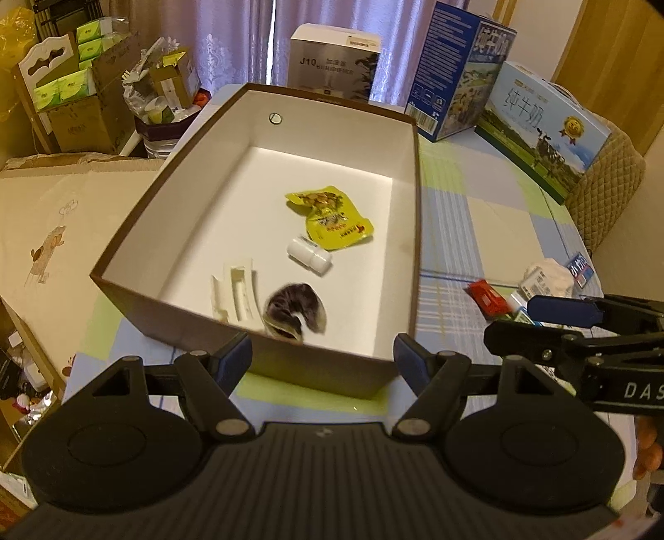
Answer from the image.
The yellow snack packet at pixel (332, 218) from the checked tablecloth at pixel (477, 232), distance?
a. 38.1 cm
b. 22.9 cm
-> b
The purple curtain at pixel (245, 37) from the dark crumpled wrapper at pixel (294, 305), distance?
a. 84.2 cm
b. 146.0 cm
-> b
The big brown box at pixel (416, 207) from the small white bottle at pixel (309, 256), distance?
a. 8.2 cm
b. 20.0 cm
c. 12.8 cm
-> c
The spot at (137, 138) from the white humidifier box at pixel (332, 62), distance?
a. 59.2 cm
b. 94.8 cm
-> b
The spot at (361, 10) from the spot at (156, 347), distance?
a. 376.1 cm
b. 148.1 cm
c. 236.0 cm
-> b
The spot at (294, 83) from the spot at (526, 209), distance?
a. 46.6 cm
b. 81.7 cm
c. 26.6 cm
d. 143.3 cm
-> a
